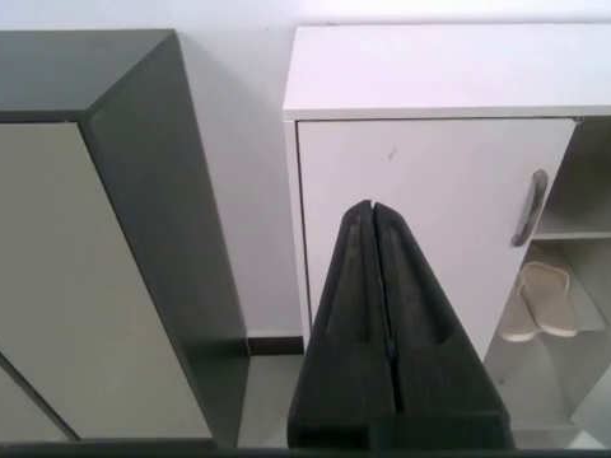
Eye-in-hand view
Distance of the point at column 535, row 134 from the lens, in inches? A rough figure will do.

Its depth is about 13 inches.

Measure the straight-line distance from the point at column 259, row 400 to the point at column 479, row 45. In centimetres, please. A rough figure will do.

Close to 78 centimetres.

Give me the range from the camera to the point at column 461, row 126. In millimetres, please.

Roughly 321 millimetres from the viewpoint.

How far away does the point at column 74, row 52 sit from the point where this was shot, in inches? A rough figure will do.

That's 18 inches.

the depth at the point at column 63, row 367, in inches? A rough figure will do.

22 inches or so.

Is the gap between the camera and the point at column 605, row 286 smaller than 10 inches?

No

